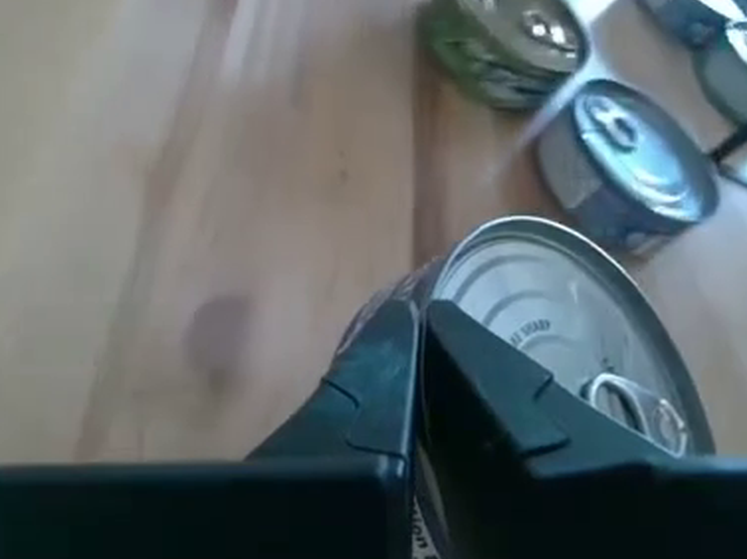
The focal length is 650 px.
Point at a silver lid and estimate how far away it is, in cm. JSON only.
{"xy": [644, 153], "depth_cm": 30.4}
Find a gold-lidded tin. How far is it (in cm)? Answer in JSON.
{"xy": [500, 26], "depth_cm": 30.9}
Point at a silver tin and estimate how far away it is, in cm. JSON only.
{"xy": [694, 0], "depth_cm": 46.4}
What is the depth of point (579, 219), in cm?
29.6
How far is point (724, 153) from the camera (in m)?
0.384
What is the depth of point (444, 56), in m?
0.318
